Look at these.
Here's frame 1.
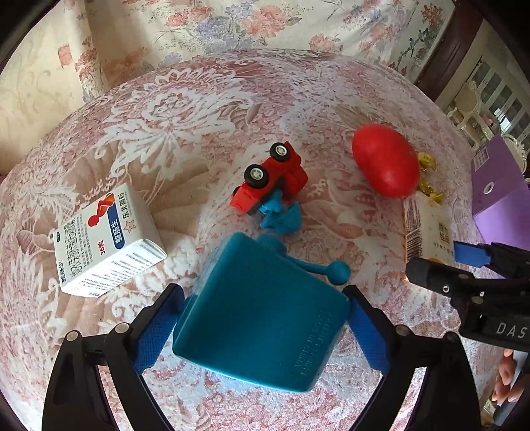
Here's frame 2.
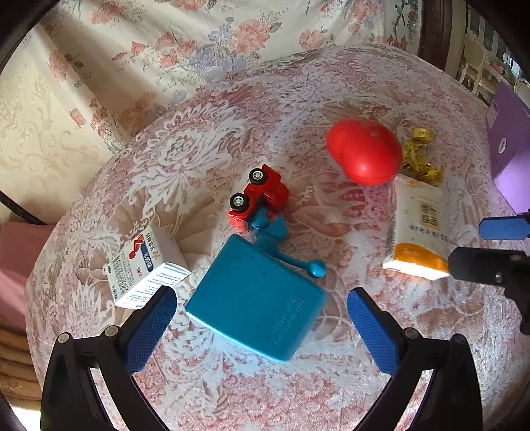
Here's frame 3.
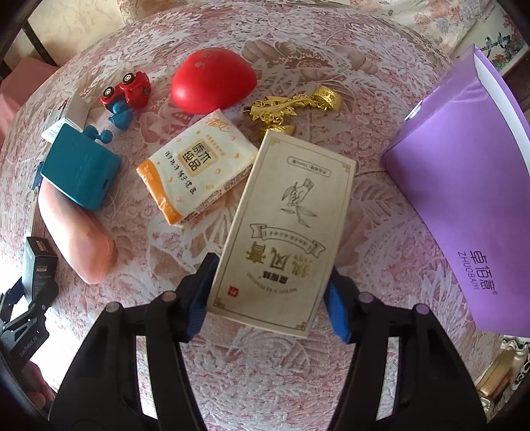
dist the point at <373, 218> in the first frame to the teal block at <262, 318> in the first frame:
12 centimeters
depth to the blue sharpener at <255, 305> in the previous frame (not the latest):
10 centimeters
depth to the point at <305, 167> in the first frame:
16 centimeters
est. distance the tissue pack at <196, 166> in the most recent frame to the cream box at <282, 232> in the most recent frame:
8 centimeters
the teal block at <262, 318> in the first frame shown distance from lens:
7 centimeters
